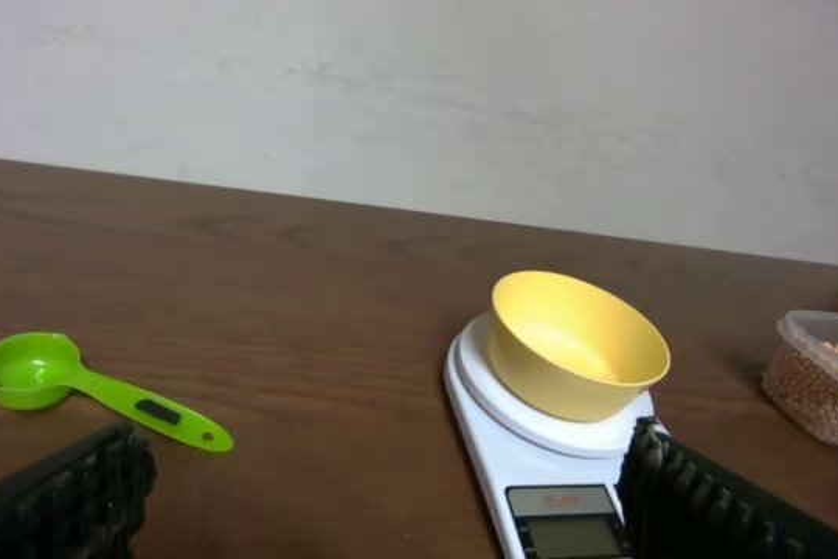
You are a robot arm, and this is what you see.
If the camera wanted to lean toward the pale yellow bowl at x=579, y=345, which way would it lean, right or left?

right

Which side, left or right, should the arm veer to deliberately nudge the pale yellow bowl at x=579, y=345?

right

